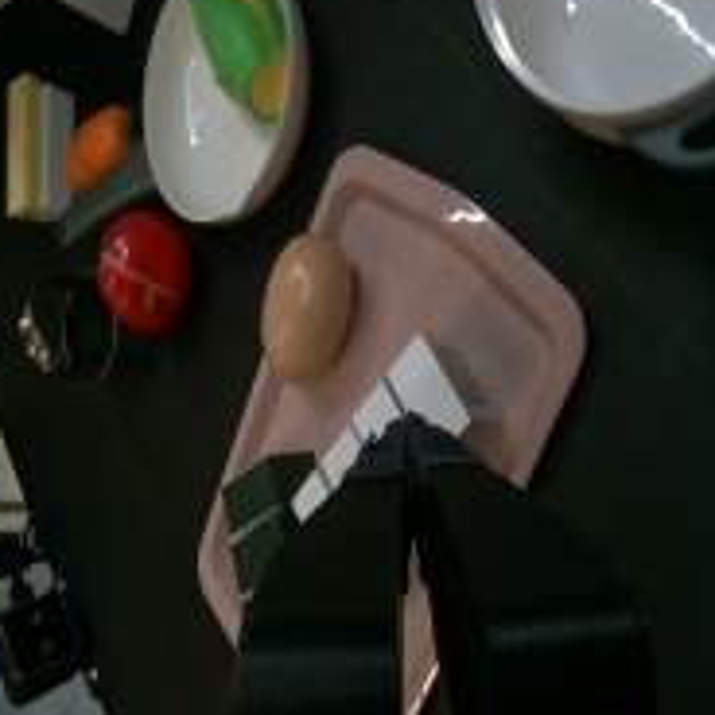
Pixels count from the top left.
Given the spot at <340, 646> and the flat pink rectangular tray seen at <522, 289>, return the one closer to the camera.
The spot at <340, 646>
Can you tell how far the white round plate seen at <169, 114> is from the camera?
15.2 inches
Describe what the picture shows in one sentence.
A dark gripper reaches over a pink tray holding an egg-shaped object and white and green blocks, with toy vegetables and white-lined cookware around it on a dark surface.
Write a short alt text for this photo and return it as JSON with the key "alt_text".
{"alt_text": "A dark gripper over a tray of toy items, with pans and toy food on a dark surface"}
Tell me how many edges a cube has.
Twelve edges
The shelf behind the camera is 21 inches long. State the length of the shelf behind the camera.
The shelf behind the camera is 21 inches long.
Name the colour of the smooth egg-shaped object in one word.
Tan
